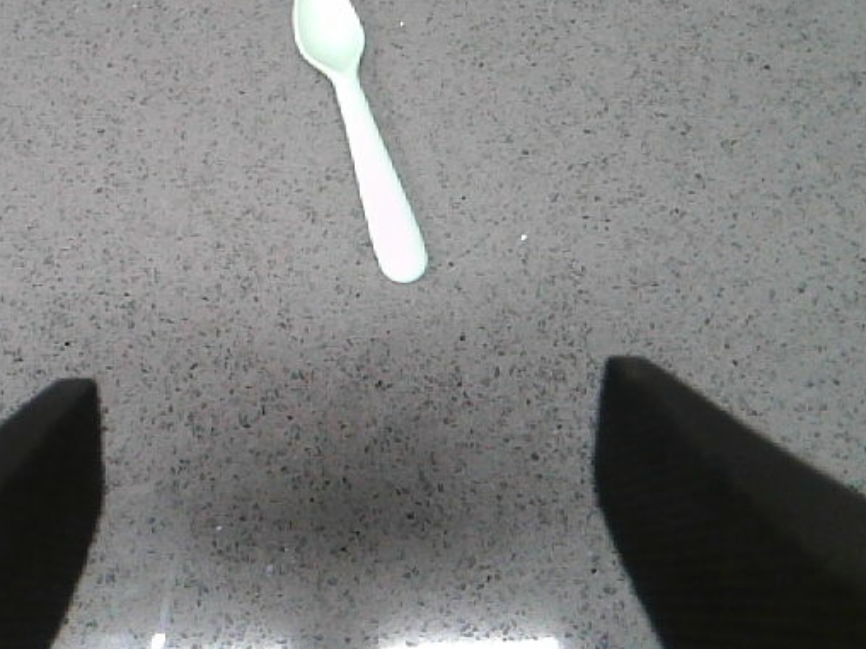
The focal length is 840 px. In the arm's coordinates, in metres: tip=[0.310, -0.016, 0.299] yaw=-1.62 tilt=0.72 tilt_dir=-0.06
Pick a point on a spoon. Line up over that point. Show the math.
Spoon: at (328, 33)
Going straight down, the gripper lands at: (327, 481)
Error right in the picture ≈ -0.002 m
Error up in the picture ≈ 0.204 m
Picture right, in the arm's axes = (cos(yaw), sin(yaw)) = (cos(-1.62), sin(-1.62)) = (-0.049, -0.999)
Picture up, in the arm's axes = (-sin(yaw), cos(yaw)) = (0.999, -0.049)
Move = error right × picture right + error up × picture up = -0.002 × (-0.049, -0.999) + 0.204 × (0.999, -0.049) = (0.204, -0.008) m
Goal = tip + move = (0.310, -0.016) + (0.204, -0.008) = (0.514, -0.024) m
Distance to move = √(0.204² + (-0.008)²) = 0.204 m
Lined up before moving (within 0.02 m)? 0.204 ≥ 0.02, so no
